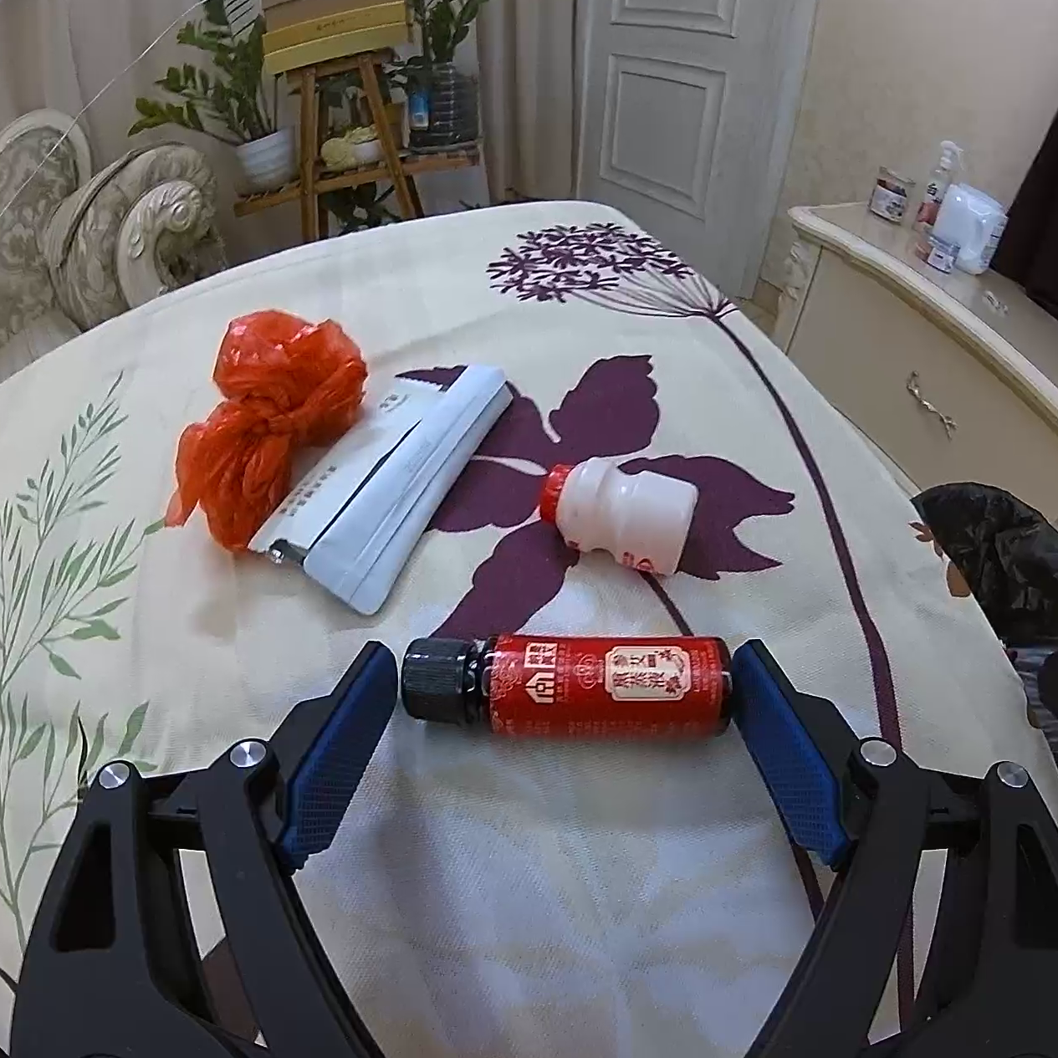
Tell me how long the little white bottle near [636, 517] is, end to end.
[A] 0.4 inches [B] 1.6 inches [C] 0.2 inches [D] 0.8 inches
[B]

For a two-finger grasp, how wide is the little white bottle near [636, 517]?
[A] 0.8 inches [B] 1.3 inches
[A]

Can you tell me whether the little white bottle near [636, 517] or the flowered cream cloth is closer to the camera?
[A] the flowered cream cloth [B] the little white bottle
[A]

